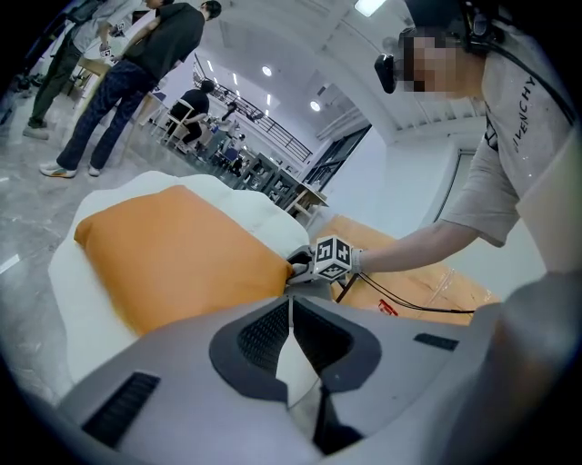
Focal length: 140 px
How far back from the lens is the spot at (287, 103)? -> The spot at (287, 103) has a depth from the camera of 5.46 meters.
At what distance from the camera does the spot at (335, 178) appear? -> The spot at (335, 178) is at a depth of 3.00 meters.
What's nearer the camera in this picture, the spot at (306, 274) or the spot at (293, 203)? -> Looking at the spot at (306, 274) and the spot at (293, 203), what sits nearer the lens is the spot at (306, 274).
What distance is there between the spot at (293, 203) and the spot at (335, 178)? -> The spot at (335, 178) lies at a distance from the spot at (293, 203) of about 1.58 meters.
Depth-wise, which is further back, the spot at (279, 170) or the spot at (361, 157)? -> Between the spot at (279, 170) and the spot at (361, 157), the more distant from the lens is the spot at (361, 157).
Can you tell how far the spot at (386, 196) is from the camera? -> The depth of the spot at (386, 196) is 1.49 meters.
